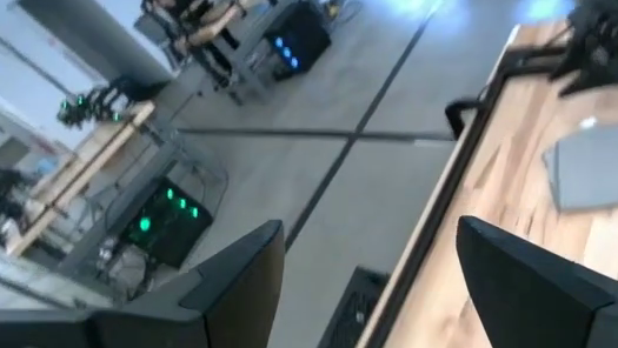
**Question:** Please estimate how far the surface at (59, 233) lies from the surface at (219, 206). Answer in metres. Number only.
**Answer:** 1.07

**Question:** Please estimate how far the surface at (146, 48) lies from the surface at (7, 2). Answer in metres. Number only.
**Answer:** 1.47

**Question:** Please estimate how far the surface at (170, 1) lies from the surface at (403, 133). Answer in metres. Number only.
**Answer:** 2.46

**Question:** Which is further off, the surface at (146, 48) or the surface at (170, 1)?
**Answer:** surface at (146, 48)

**Question:** How far from the camera would you say the surface at (403, 133) is in metres? Number only.
**Answer:** 2.24

**Question:** Which object lies further away from the lens, the surface at (7, 2) or the surface at (219, 206)?
**Answer:** surface at (7, 2)

**Question:** Hey, which is nearer the camera, the surface at (333, 27) or the surface at (59, 233)?
**Answer:** surface at (59, 233)

